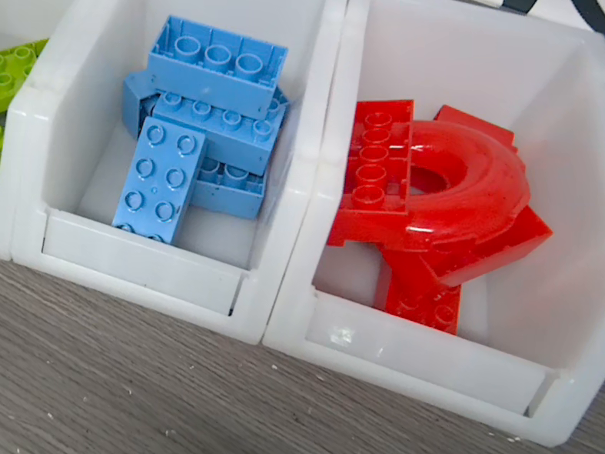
Tell me how far it is between point <306, 159> and point <380, 451>. Give it in centimetres. Number only.
12.6
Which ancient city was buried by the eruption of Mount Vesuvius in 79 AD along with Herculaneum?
Pompeii
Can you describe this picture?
White open bins sit on a grey wood-grain surface, with blue toy bricks in one, red toy pieces in another, and some green bricks just visible at the left edge.
Which is nearest the camera out of point <286, 217> and point <380, 451>?
point <286, 217>
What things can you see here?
Toy bricks, a rounded ring-like toy piece, bins and a wood-grain surface.
Give me the range from the camera to point <470, 449>. Give it in centimetres. Number only.
26.3
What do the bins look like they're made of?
They look like they're made of plastic.
What is the direct line distance between the containers at <341, 19> and point <286, 217>? Give it in centimetres. Number only.
11.6
